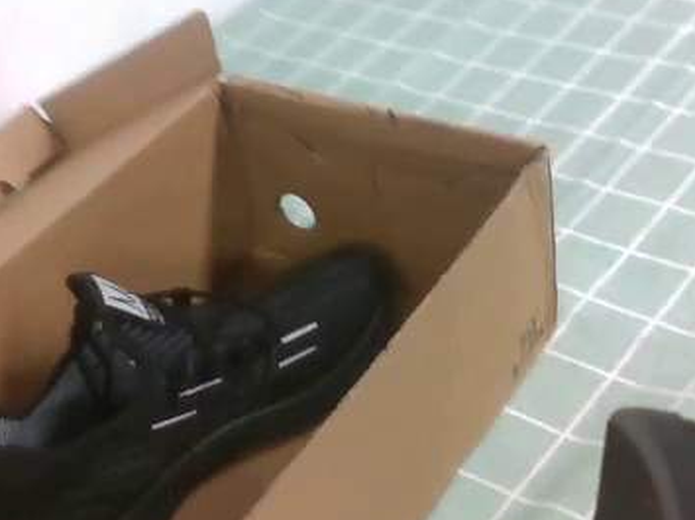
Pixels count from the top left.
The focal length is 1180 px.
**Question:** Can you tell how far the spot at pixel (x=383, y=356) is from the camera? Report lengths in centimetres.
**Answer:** Around 49.5 cm

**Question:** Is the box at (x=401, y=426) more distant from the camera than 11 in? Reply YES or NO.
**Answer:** YES

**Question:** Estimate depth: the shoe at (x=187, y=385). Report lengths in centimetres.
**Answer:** Around 57.1 cm

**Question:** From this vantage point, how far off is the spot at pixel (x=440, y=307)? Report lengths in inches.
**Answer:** Around 20.8 in

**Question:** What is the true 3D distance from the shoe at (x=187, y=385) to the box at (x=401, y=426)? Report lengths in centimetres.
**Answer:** Around 11.1 cm

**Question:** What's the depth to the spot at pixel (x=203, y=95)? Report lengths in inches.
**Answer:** Around 26.8 in

